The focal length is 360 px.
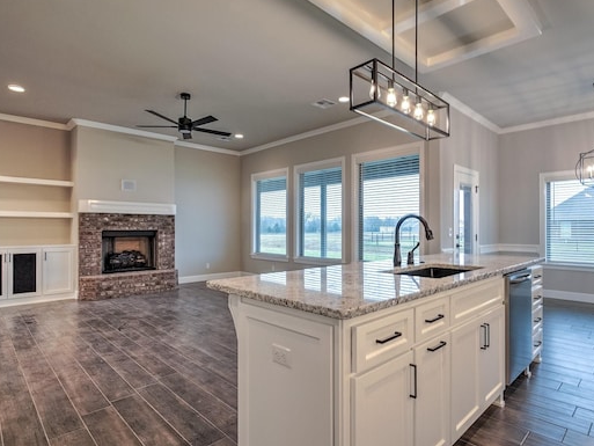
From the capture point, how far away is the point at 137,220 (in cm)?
693

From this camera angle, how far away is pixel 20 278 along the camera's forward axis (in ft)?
19.5

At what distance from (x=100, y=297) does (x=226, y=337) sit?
341 centimetres

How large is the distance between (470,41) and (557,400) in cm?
328

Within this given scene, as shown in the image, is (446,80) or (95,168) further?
(95,168)

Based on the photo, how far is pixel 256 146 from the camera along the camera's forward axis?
813 centimetres

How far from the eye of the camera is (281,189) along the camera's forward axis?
766cm

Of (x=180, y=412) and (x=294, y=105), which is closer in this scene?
(x=180, y=412)

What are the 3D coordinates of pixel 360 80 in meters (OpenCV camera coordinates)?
(0.80, -1.76, 4.46)

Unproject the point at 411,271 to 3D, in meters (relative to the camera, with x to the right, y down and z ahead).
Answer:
(0.89, 0.38, 2.69)

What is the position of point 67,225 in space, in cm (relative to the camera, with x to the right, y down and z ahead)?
(-411, 5, 682)

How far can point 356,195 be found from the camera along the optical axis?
5.94m

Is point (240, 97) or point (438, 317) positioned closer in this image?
point (438, 317)

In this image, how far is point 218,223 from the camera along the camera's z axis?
8425 mm

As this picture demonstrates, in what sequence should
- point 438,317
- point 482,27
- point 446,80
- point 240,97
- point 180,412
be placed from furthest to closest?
point 240,97 > point 446,80 > point 482,27 > point 180,412 > point 438,317

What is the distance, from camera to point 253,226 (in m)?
8.39

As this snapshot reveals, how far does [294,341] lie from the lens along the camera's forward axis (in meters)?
1.43

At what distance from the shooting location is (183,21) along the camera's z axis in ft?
10.8

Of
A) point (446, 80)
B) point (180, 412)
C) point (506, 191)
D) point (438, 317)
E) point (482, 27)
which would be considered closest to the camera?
point (438, 317)

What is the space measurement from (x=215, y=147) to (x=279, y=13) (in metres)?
5.45

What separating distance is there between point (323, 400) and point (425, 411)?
63 cm

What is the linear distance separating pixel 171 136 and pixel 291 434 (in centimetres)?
674

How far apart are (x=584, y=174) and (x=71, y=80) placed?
7.41 m
